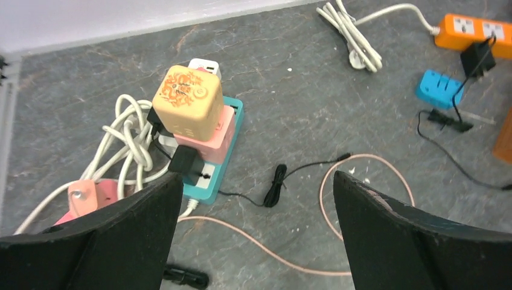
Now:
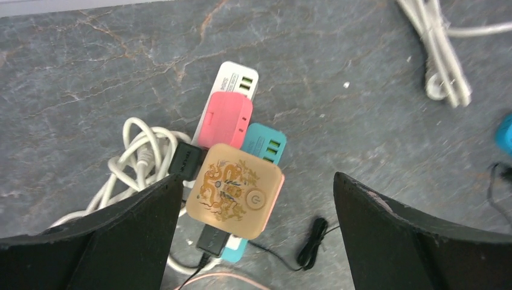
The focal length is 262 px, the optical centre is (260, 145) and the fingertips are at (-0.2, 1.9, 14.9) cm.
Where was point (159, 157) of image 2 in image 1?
[142, 122]
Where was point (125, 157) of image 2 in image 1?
[116, 123]
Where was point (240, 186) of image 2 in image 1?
[189, 86]
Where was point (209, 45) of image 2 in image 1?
[183, 55]
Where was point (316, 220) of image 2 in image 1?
[277, 168]
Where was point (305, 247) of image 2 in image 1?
[269, 191]
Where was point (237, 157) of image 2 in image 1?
[188, 70]
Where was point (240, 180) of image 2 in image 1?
[189, 82]
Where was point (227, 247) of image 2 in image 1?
[198, 186]
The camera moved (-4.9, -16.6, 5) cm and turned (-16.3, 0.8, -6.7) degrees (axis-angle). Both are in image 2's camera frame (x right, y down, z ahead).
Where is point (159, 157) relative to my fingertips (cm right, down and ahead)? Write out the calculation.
Same point in image 1: (142, 122)
Lens distortion: small
Without the rotation = (142, 122) rotated by (16.3, -0.8, 6.7) degrees = (137, 27)
Parallax in y = 27 - 157 = -130 px
Pixels from centre = 27 - 145 = -118 px
Depth = (focal length * move down - pixels from centre * move ahead) / parallax = (262 * (-16.6) - (-118) * 5) / (-130) = (-4349.2 - (-590)) / (-130) = -3759.2 / (-130) = 28.9 cm
Right of the camera = (x - centre x) * depth / focal length = (159 - 260) * 28.9 / 262 = -11.1 cm
Down from the camera = (y - centre y) * depth / focal length = (157 - 145) * 28.9 / 262 = 1.3 cm
From the fingertips = (right, down, depth) - fingertips = (-11.1, 1.3, 28.9) - (-0.2, 1.9, 14.9) = (-10.9, -0.6, 14.0) cm
Is that point where the fingertips would close? no
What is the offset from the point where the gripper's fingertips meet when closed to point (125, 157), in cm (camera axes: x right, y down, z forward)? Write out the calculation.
Same point in image 1: (116, 123)
Lens distortion: small
Without the rotation = (116, 123) rotated by (16.3, -0.8, 6.7) degrees = (108, 24)
Parallax in y = 24 - 157 = -133 px
Pixels from centre = 24 - 145 = -121 px
Depth = (focal length * move down - pixels from centre * move ahead) / parallax = (262 * (-16.6) - (-121) * 5) / (-133) = (-4349.2 - (-605)) / (-133) = -3744.2 / (-133) = 28.2 cm
Right of the camera = (x - centre x) * depth / focal length = (125 - 260) * 28.2 / 262 = -14.5 cm
Down from the camera = (y - centre y) * depth / focal length = (157 - 145) * 28.2 / 262 = 1.3 cm
From the fingertips = (right, down, depth) - fingertips = (-14.5, 1.3, 28.2) - (-0.2, 1.9, 14.9) = (-14.3, -0.6, 13.3) cm
Is that point where the fingertips would close? no
